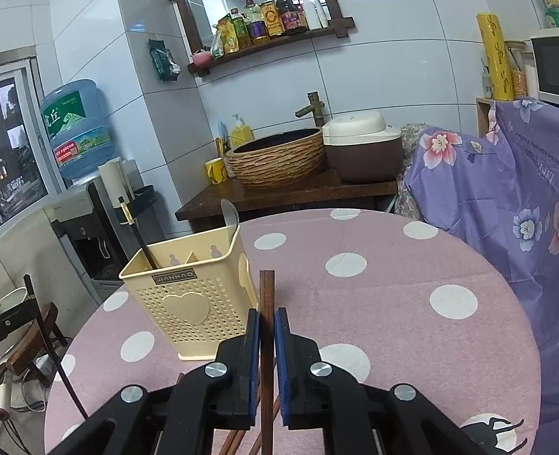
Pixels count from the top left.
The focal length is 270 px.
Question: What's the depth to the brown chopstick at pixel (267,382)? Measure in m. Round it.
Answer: The depth is 0.11 m.

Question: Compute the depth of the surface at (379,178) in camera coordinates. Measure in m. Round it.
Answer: About 0.74 m from the camera.

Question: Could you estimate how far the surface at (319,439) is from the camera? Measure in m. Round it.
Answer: It's about 0.20 m away.

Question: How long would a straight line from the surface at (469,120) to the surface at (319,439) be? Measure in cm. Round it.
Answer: 130 cm or so.

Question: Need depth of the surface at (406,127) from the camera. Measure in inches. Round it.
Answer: Roughly 38 in.

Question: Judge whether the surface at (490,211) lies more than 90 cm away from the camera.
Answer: nope

